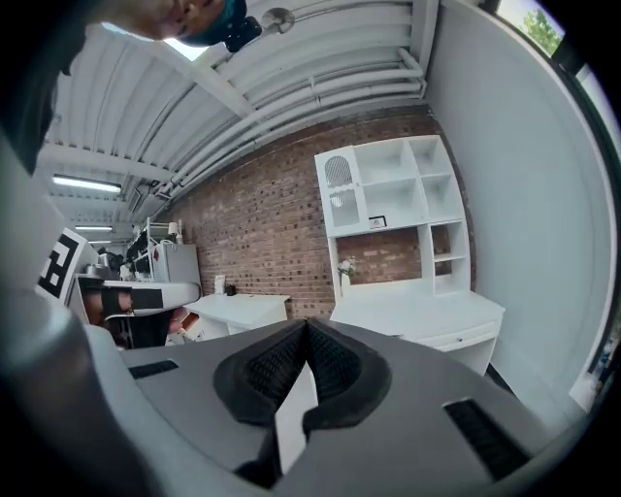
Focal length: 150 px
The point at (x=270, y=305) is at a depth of 1.3 metres.
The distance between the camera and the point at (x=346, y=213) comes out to 1.0 metres.
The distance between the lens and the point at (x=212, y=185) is 2.0 metres.
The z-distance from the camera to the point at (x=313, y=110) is 1.1 metres.
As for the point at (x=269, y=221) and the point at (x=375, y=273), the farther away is the point at (x=269, y=221).
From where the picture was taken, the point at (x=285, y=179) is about 1.5 metres away.
